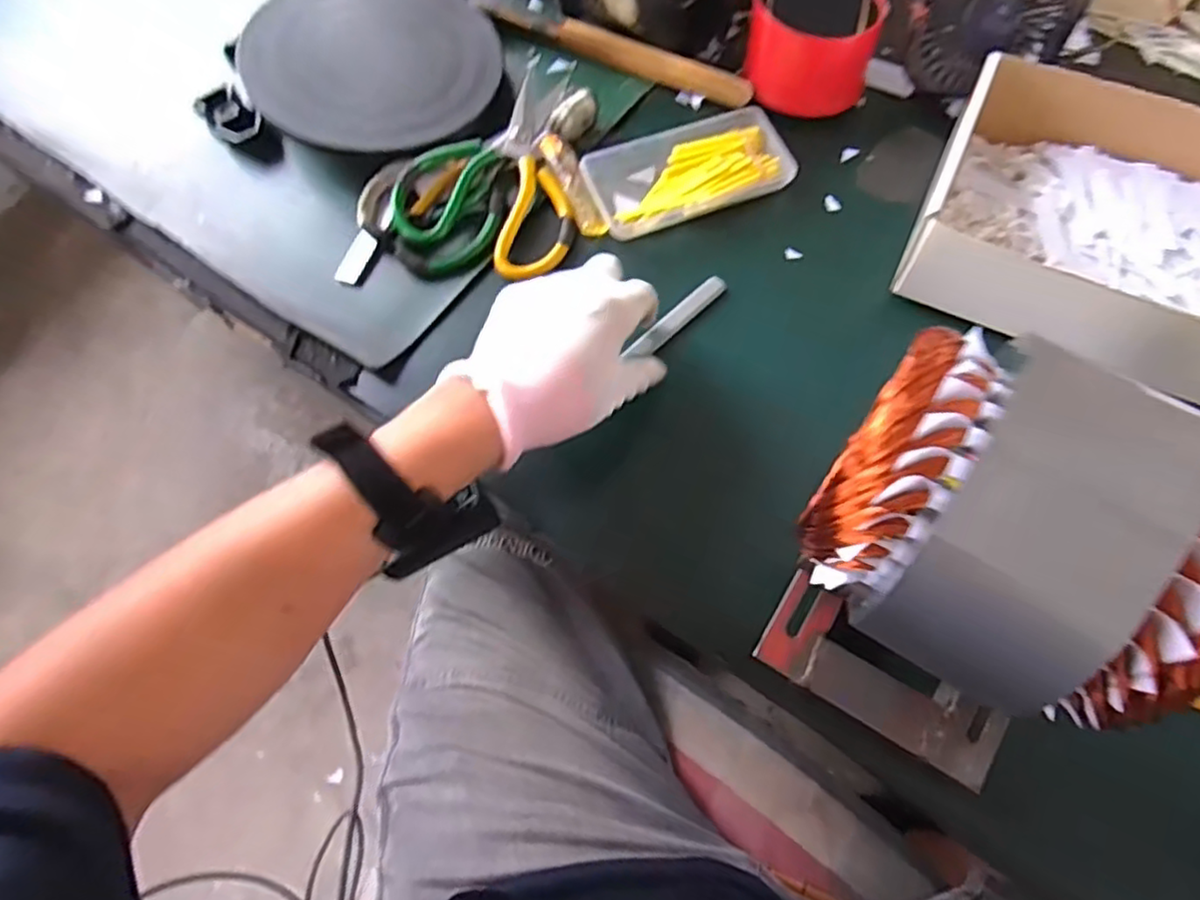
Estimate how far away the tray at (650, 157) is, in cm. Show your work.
Opposite edges: (595, 202), (782, 139)
True size parallel to the image plane ≈ 15.8 cm
Apparent size = √((782 - 595)² + (202 - 139)²) = 197 px
Focal length ≈ 660 px
Distance from the camera = focal length × true size / apparent size = 660 × 15.8 / 197 = 52.9 cm
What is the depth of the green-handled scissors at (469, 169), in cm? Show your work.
Opposite edges: (533, 62), (429, 279)
True size parallel to the image plane ≈ 18.7 cm
Apparent size = √((533 - 429)² + (279 - 62)²) = 241 px
Distance from the camera = focal length × true size / apparent size = 660 × 18.7 / 241 = 51.2 cm
